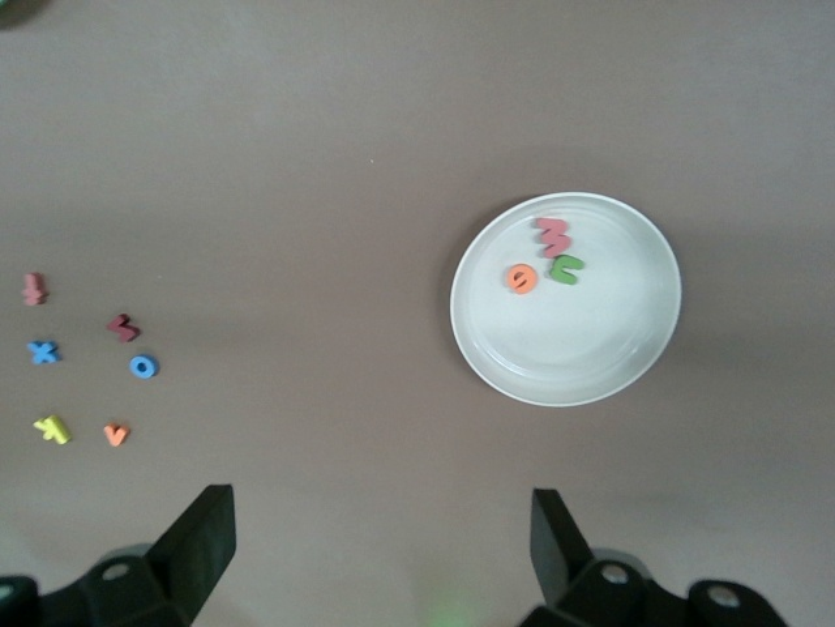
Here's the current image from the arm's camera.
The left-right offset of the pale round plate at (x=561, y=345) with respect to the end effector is 14.6 centimetres to the right.
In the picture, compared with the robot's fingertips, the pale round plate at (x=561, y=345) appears higher.
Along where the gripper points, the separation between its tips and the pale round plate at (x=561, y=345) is 31.2 centimetres.
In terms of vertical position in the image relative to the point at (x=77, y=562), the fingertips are further up.
